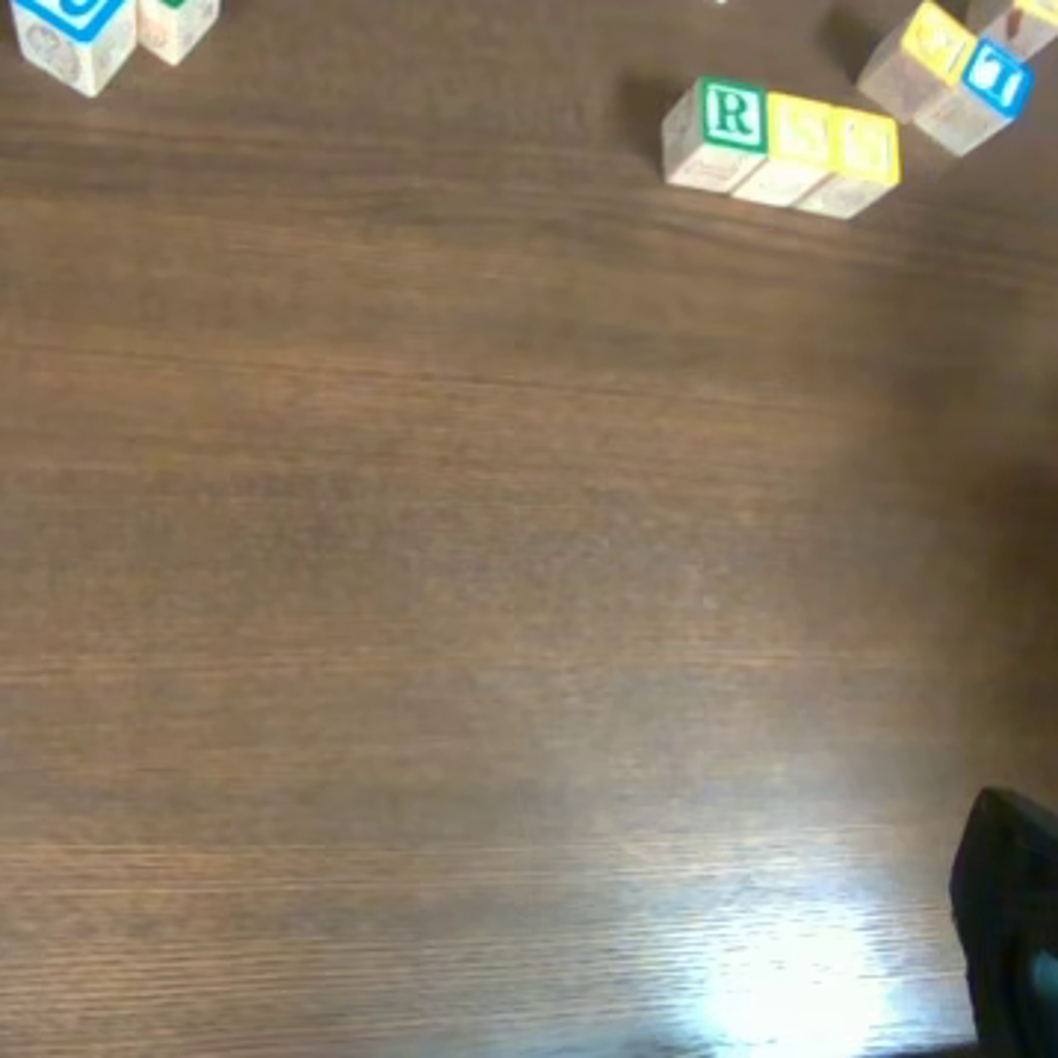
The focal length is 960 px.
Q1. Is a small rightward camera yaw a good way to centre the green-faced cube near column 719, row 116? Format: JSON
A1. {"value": "yes"}

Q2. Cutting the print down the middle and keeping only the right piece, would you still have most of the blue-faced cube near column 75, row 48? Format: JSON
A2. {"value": "no"}

